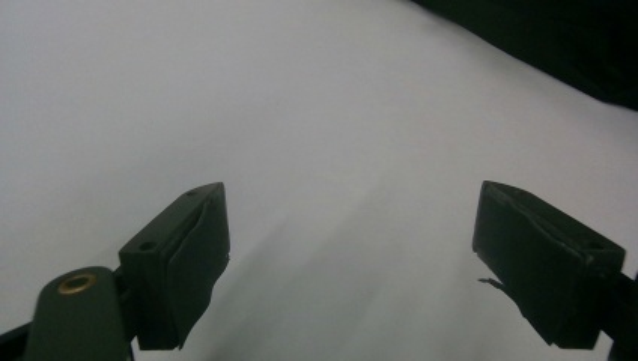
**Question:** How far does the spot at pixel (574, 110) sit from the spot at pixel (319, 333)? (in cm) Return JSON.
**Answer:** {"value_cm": 21.1}

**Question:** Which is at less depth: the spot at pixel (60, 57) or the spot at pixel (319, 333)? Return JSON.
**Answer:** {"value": "spot at pixel (319, 333)"}

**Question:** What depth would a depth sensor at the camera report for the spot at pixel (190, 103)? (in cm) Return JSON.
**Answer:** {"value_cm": 17.0}

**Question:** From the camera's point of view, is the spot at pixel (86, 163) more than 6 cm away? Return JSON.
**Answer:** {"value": true}

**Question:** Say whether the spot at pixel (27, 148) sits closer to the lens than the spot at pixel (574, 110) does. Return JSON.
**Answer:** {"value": true}

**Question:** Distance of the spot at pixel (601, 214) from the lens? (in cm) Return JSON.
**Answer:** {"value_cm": 16.2}

